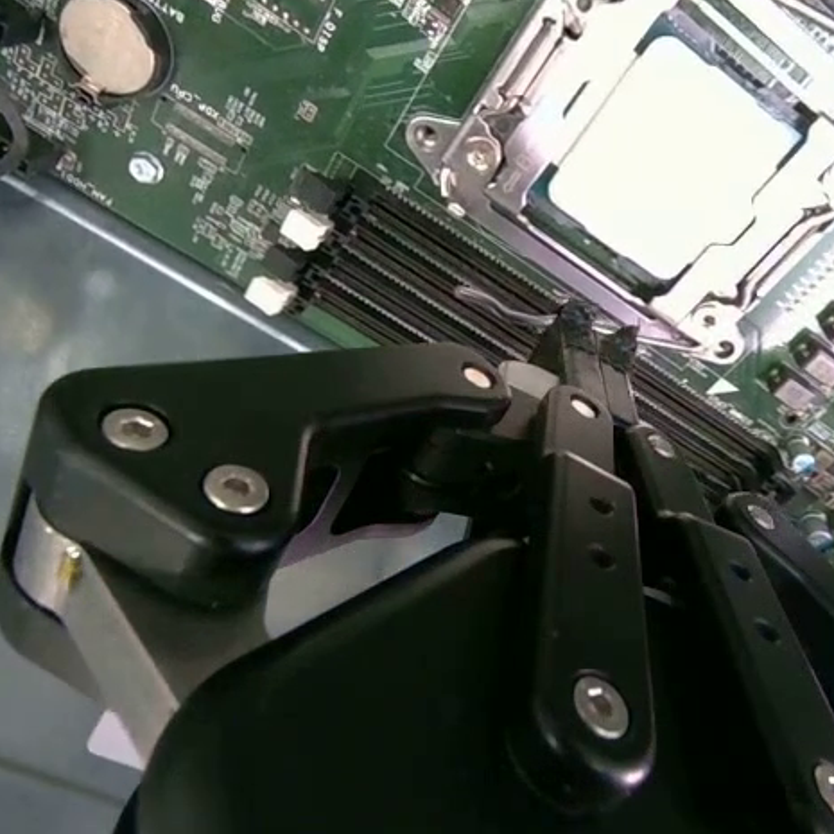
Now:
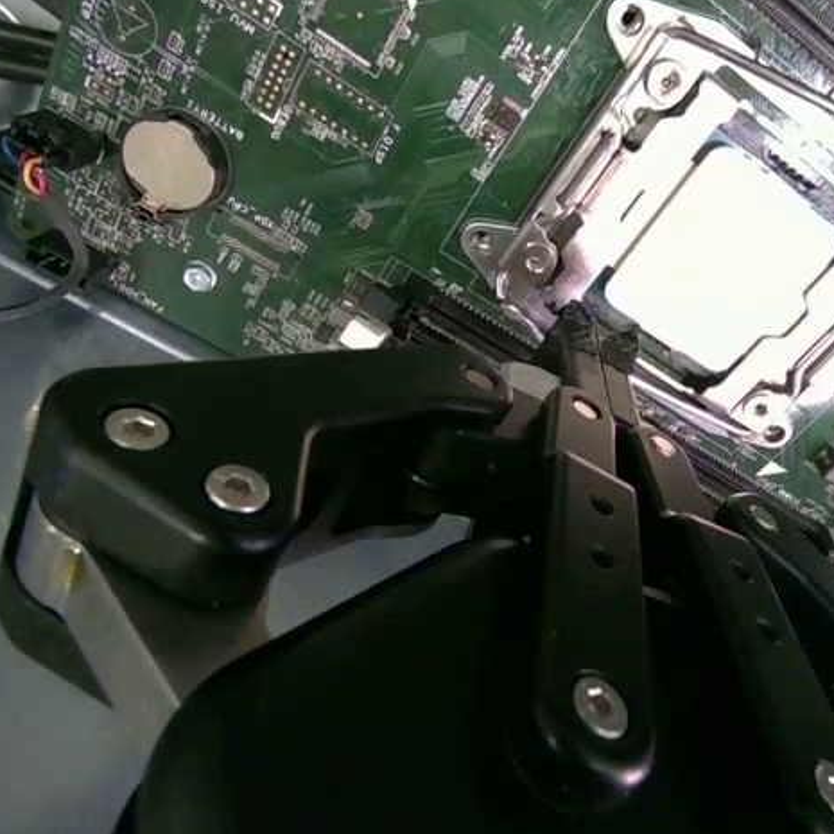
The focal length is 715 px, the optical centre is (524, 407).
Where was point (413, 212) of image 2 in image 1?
[357, 104]
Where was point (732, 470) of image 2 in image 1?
[683, 387]
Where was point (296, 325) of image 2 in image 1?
[245, 222]
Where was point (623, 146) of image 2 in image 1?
[565, 34]
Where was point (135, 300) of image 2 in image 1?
[83, 191]
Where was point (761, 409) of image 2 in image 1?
[709, 321]
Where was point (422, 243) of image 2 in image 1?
[367, 137]
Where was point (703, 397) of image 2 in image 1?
[651, 307]
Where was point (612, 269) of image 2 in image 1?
[556, 167]
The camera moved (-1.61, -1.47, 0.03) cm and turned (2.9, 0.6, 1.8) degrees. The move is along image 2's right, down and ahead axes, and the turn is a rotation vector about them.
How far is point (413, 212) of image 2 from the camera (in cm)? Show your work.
In image 1: (357, 104)
Lens distortion: small
With the camera's turn undone = (357, 104) rotated by (-2.9, -0.6, -1.8) degrees = (344, 150)
Parallax in x = 344 − 413 = -69 px
Pixels from centre = 344 − 524 = -180 px
Depth = (focal length × move right − pixels from centre × move ahead) ÷ parallax = (715 × (-1.61) − (-180) × 0.03) ÷ (-69) = (-1151.15 − (-5.4)) ÷ (-69) = -1145.75 ÷ (-69) = 16.6 cm
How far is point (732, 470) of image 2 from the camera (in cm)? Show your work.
In image 1: (683, 387)
Lens distortion: small
With the camera's turn undone = (683, 387) rotated by (-2.9, -0.6, -1.8) degrees = (675, 418)
Parallax in x = 675 − 732 = -57 px
Pixels from centre = 675 − 524 = 151 px
Depth = (focal length × move right − pixels from centre × move ahead) ÷ parallax = (715 × (-1.61) − 151 × 0.03) ÷ (-57) = (-1151.15 − 4.53) ÷ (-57) = -1155.68 ÷ (-57) = 20.3 cm
